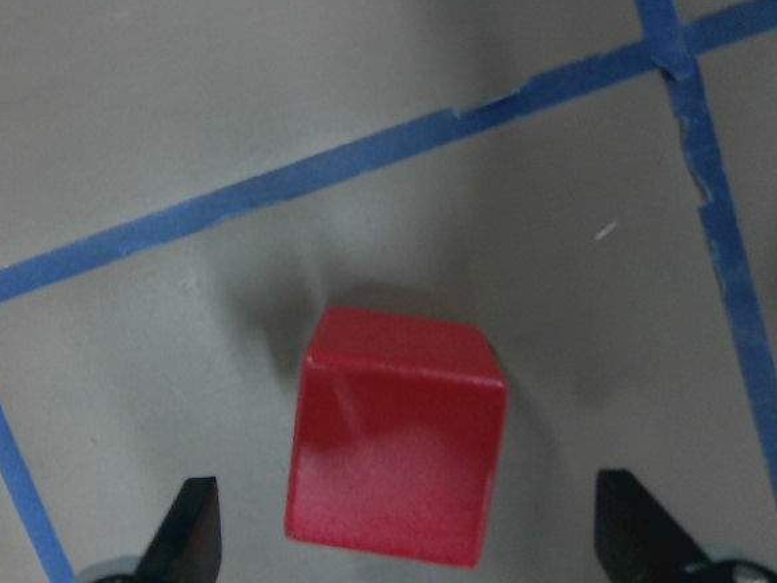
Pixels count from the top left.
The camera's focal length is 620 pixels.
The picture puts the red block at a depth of 6 inches.
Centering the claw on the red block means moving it 0 inches to the left and 1 inch up.
